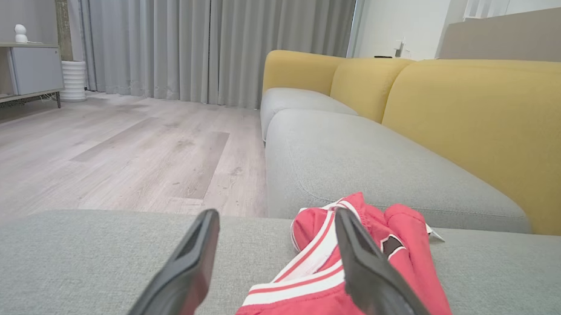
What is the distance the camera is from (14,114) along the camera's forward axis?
2.106 metres

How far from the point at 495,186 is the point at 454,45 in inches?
43.61

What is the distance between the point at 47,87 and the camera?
2.238m

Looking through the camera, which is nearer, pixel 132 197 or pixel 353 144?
pixel 353 144

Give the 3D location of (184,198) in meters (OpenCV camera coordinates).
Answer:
(-0.399, 0.169, 1.211)

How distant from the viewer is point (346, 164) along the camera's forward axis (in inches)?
28.65

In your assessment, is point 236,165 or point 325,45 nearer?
point 236,165

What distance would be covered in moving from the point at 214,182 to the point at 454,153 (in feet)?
3.241

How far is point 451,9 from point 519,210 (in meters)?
1.418

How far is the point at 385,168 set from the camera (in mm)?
727

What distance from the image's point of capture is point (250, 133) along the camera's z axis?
7.772 ft

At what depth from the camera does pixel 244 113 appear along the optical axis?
313.8cm

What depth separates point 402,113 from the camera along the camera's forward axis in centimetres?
143.1

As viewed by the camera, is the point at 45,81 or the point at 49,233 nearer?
the point at 49,233

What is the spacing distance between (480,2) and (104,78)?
3471 millimetres

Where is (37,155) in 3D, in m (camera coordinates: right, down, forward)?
(-1.226, -0.013, 1.450)

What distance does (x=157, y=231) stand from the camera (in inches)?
13.35
